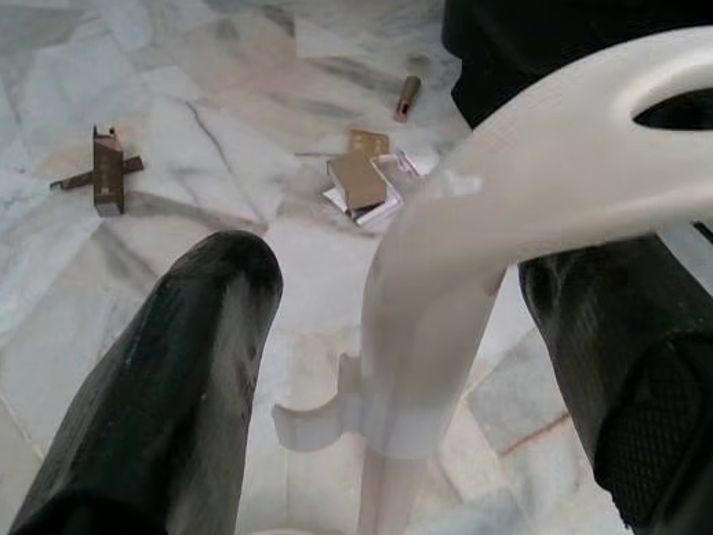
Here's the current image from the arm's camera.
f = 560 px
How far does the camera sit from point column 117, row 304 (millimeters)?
929 millimetres.

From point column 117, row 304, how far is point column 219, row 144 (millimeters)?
452 millimetres.

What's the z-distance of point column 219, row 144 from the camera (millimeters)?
1216 millimetres.

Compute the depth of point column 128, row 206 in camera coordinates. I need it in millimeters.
1073 millimetres.

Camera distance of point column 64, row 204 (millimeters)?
1066 millimetres.

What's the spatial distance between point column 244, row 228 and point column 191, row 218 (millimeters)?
109 millimetres.

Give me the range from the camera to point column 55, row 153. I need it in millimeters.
1160 millimetres.

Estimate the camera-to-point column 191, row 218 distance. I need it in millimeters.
1062 millimetres.

